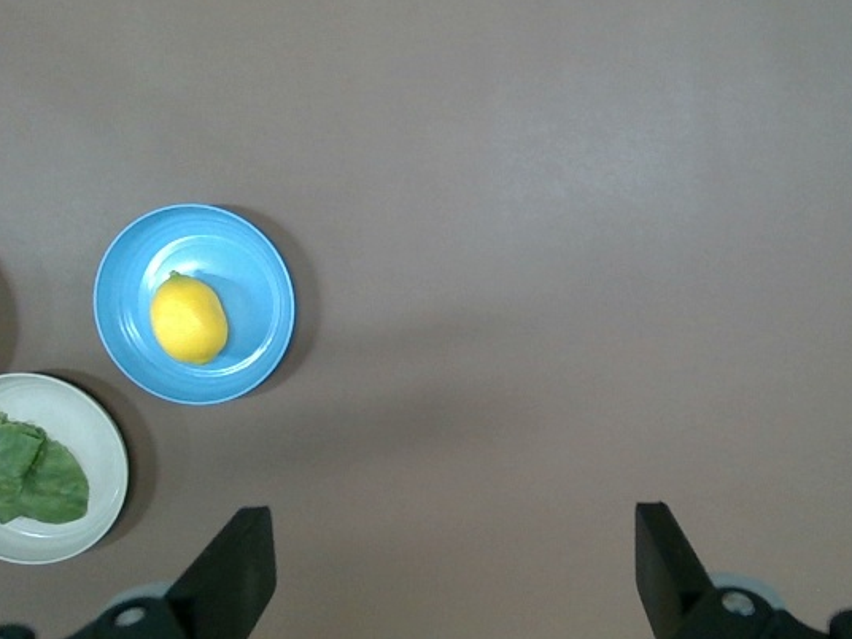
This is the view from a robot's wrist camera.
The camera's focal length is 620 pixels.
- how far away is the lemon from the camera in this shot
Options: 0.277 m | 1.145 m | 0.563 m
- 0.563 m
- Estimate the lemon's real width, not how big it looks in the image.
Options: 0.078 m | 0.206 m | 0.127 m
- 0.078 m
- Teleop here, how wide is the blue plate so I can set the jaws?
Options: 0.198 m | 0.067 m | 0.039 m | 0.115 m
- 0.198 m
